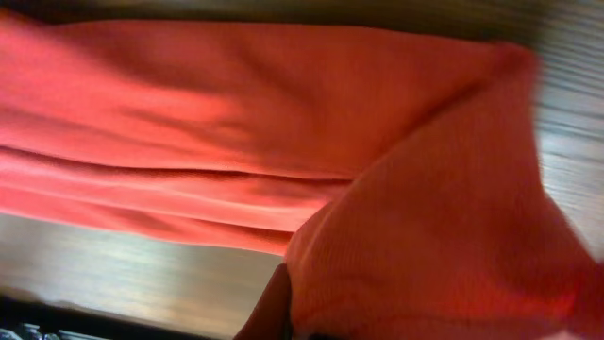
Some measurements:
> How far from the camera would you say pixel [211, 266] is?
About 24.4 centimetres
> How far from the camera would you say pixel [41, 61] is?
About 12.9 centimetres
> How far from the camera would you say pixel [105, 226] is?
About 20.9 centimetres
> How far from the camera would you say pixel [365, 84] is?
About 12.1 centimetres
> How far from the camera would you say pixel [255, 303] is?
About 27.6 centimetres
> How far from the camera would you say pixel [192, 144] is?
About 14.6 centimetres
